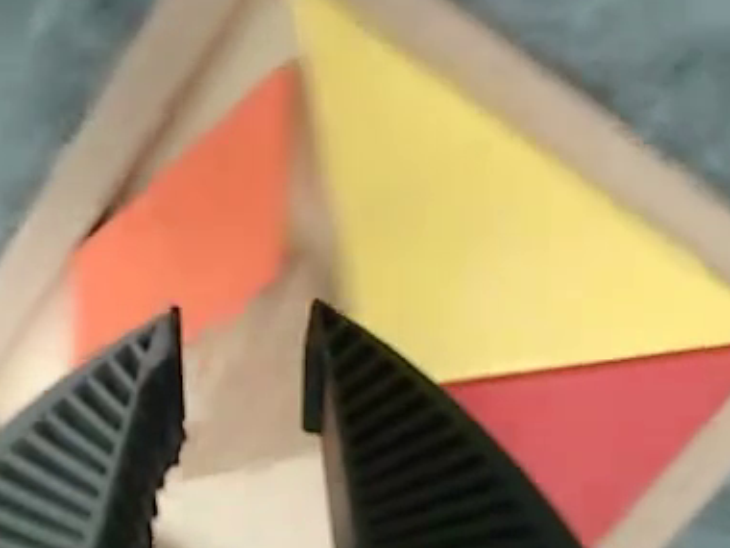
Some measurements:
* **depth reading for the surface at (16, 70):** 135mm
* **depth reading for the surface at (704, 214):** 139mm
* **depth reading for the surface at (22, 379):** 149mm
